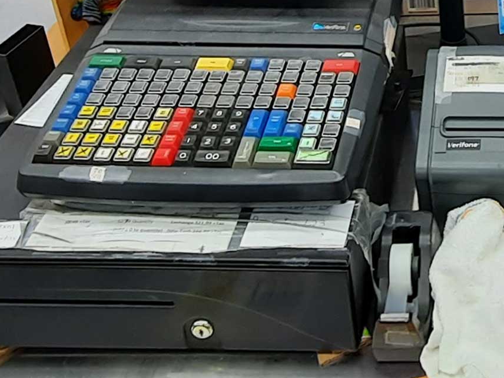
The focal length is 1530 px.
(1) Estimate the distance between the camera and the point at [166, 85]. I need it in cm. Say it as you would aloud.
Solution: one hundred sixty-one centimetres
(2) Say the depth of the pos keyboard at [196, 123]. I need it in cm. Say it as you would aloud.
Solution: one hundred fifty-five centimetres
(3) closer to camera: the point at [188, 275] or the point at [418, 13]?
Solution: the point at [188, 275]
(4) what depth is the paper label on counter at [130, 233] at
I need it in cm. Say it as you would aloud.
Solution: one hundred forty-nine centimetres
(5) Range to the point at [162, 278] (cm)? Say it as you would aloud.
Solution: one hundred forty-seven centimetres
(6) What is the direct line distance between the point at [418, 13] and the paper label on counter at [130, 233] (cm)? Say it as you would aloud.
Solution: fifty-six centimetres
